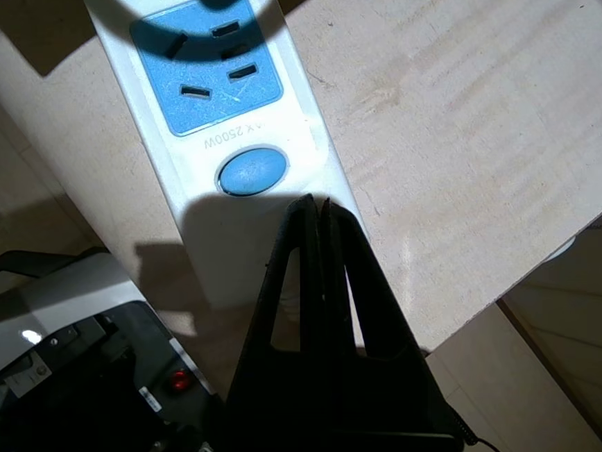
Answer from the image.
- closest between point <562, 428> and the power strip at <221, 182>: the power strip at <221, 182>
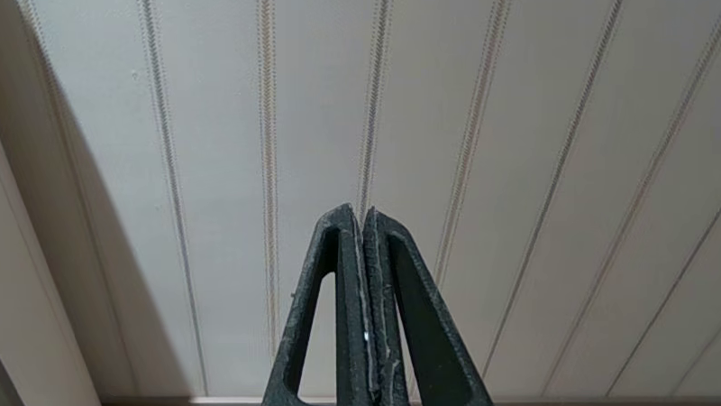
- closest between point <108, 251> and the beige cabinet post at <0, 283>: the beige cabinet post at <0, 283>
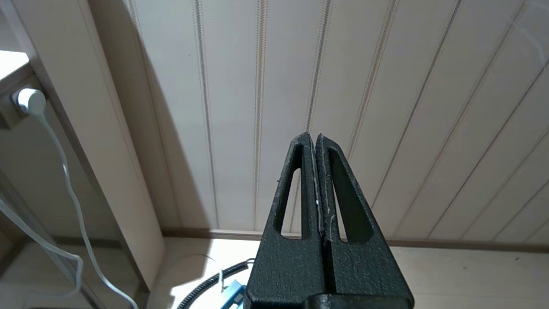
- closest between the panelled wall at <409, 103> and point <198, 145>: the panelled wall at <409, 103>
